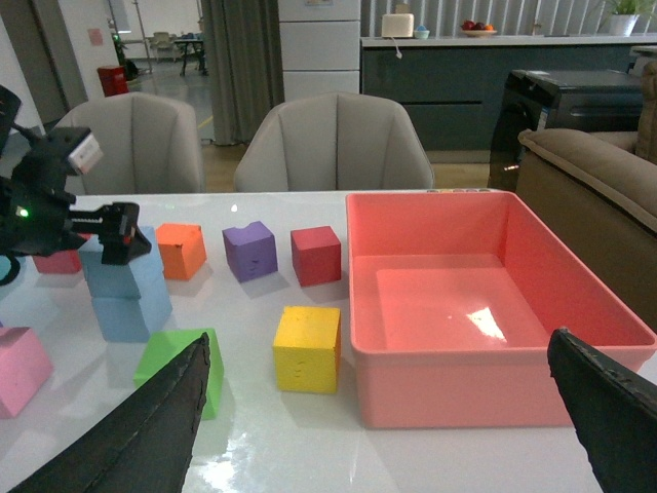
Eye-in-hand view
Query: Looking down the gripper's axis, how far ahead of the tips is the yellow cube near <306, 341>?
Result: Roughly 21.9 centimetres ahead of the tips.
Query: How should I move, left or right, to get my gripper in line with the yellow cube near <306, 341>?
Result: Left!
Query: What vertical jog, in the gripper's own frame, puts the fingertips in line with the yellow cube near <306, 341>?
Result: Shift 20.0 centimetres down.
